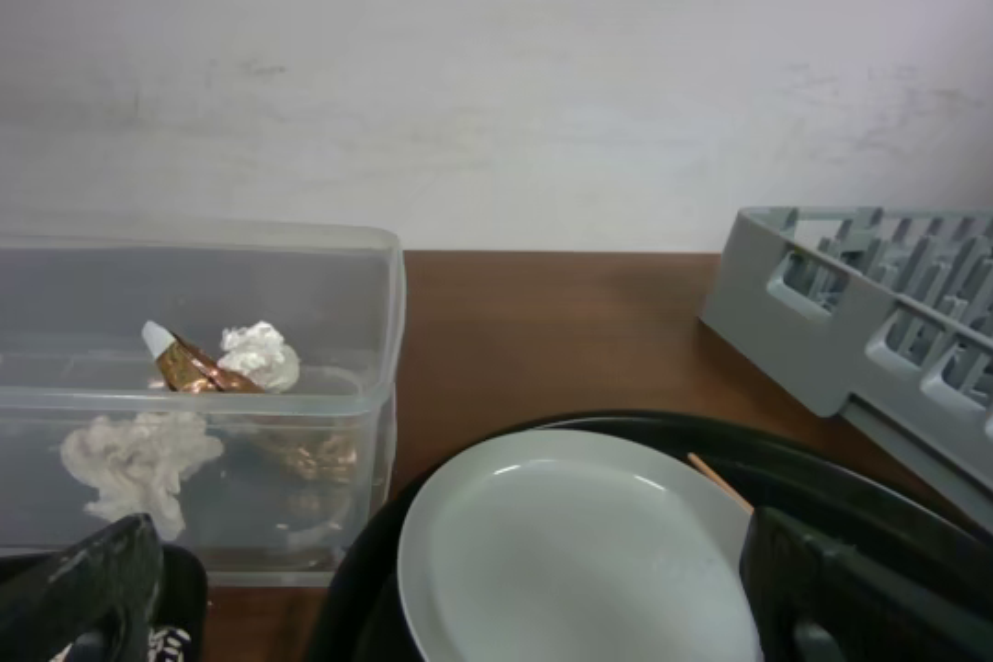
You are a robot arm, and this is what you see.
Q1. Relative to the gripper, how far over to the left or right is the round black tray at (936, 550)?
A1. That's 25.8 centimeters right.

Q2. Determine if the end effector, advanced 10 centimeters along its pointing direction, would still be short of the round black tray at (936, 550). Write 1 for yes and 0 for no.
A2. 1

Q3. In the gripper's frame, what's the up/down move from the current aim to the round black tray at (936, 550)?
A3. The round black tray at (936, 550) is 17.3 centimeters down.

